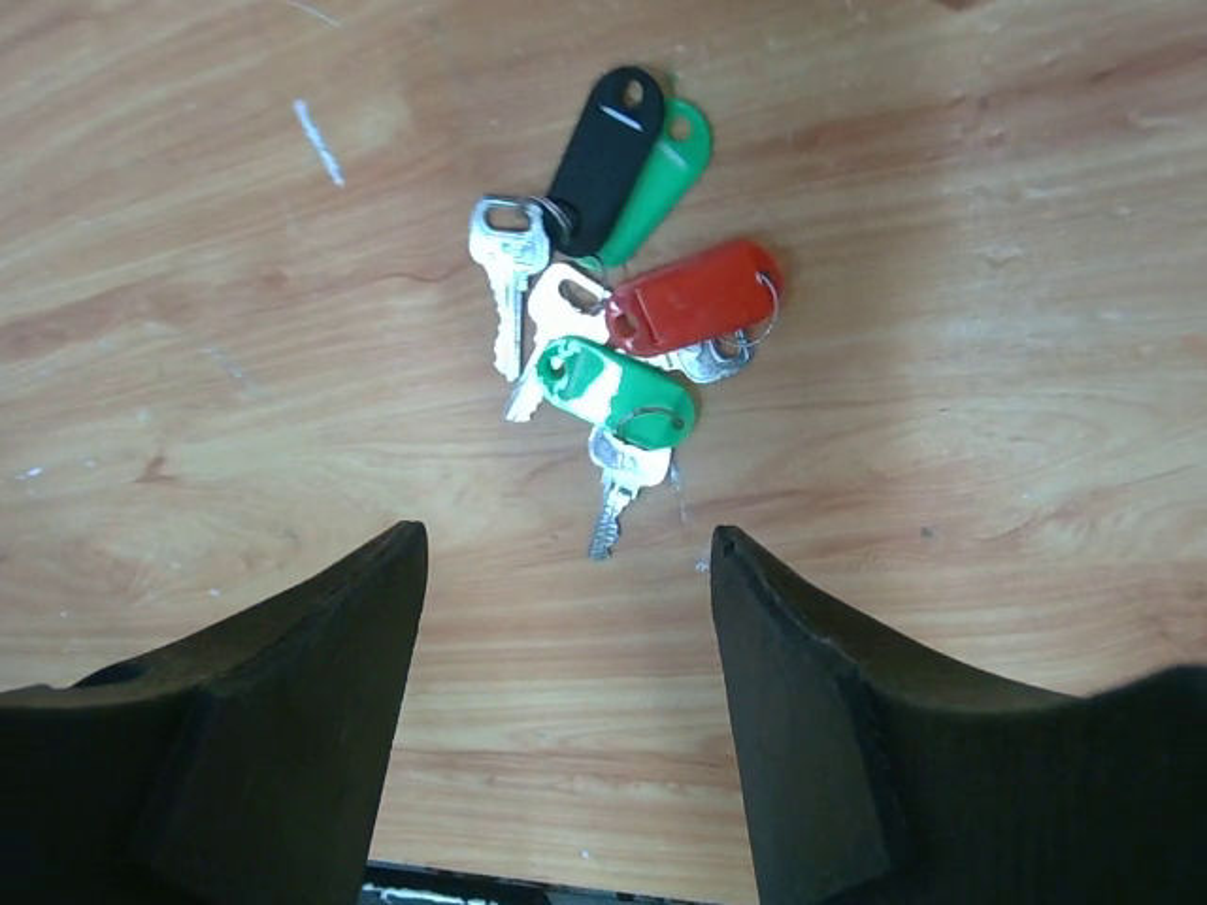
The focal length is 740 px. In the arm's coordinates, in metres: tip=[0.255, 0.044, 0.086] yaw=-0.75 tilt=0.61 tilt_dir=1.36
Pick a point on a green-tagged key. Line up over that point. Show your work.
Green-tagged key: at (606, 387)
Where the gripper would land: (655, 438)
Error right in the image ≈ -0.015 m
Error up in the image ≈ 0.013 m
Image right, in the arm's axes = (cos(yaw), sin(yaw)) = (cos(-0.75), sin(-0.75)) = (0.732, -0.682)
Image up, in the arm's axes = (-sin(yaw), cos(yaw)) = (0.682, 0.732)
Move = error right × image right + error up × image up = -0.015 × (0.732, -0.682) + 0.013 × (0.682, 0.732) = (-0.002, 0.020) m
Goal = tip + move = (0.255, 0.044) + (-0.002, 0.020) = (0.253, 0.064) m
Length of the move = √((-0.002)² + 0.020²) = 0.02010 m
Lined up already (within 0.02 m)? 0.02010 ≥ 0.02, so no
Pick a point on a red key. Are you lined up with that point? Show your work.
Red key: at (713, 293)
Where the gripper would land: (655, 438)
Error right in the image ≈ 0.014 m
Error up in the image ≈ 0.042 m
Image right, in the arm's axes = (cos(yaw), sin(yaw)) = (cos(-0.75), sin(-0.75)) = (0.732, -0.682)
Image up, in the arm's axes = (-sin(yaw), cos(yaw)) = (0.682, 0.732)
Move = error right × image right + error up × image up = 0.014 × (0.732, -0.682) + 0.042 × (0.682, 0.732) = (0.039, 0.021) m
Goal = tip + move = (0.255, 0.044) + (0.039, 0.021) = (0.294, 0.065) m
Length of the move = √(0.039² + 0.021²) = 0.044 m
Lined up (within 0.02 m)? 0.044 ≥ 0.02, so no
